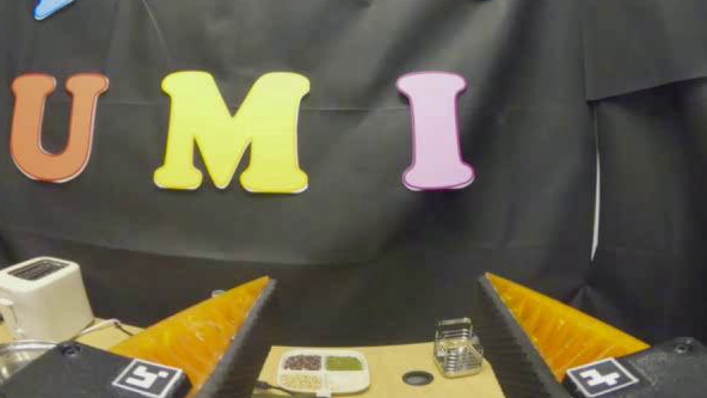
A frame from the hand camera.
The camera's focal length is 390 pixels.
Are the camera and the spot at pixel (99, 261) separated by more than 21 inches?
Yep
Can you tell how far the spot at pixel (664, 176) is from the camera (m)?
About 0.630 meters
